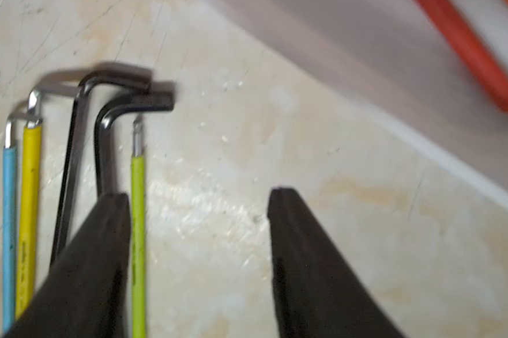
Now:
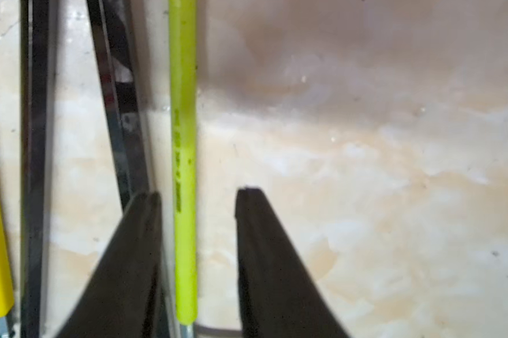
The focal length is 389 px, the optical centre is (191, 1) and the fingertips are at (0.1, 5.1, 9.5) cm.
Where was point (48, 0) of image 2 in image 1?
[76, 160]
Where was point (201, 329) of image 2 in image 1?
out of view
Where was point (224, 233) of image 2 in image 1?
[160, 307]
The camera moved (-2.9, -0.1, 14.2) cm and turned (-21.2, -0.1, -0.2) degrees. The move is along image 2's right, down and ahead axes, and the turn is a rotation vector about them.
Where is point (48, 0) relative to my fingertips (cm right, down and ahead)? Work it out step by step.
Same point in image 1: (76, 160)
Lens distortion: small
Without the rotation = (76, 160) rotated by (21.2, 0.1, 0.2) degrees = (85, 8)
Shift in x = 85 − 48 = 37 px
Pixels from centre = 85 − 191 = -106 px
Depth = (focal length × move right − pixels from centre × move ahead) ÷ shift = (389 × (-2.9) − (-106) × 14.2) ÷ 37 = (-1128.1 − (-1505.2)) ÷ 37 = 377.1 ÷ 37 = 10.2 cm
Right of the camera = (x − centre x) × depth ÷ focal length = (48 − 191) × 10.2 ÷ 389 = -3.7 cm
Down from the camera = (y − centre y) × depth ÷ focal length = (0 − 1) × 10.2 ÷ 389 = 0.0 cm
From the fingertips = (right, down, depth) − fingertips = (-3.7, 0.0, 10.2) − (0.1, 5.1, 9.5) = (-3.8, -5.1, 0.7) cm
Between the fingers? no
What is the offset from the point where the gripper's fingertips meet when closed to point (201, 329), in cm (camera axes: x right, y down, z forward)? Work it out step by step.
Same point in image 1: out of view, so can't triangulate
Depth by eye ≈ 15.4 cm
Right of the camera ≈ 0.4 cm
Down from the camera ≈ 12.2 cm
From the fingertips = (right, down, depth) − fingertips = (0.4, 12.2, 15.4) − (0.1, 5.1, 9.5) = (0.3, 7.1, 5.9) cm
Between the fingers? no
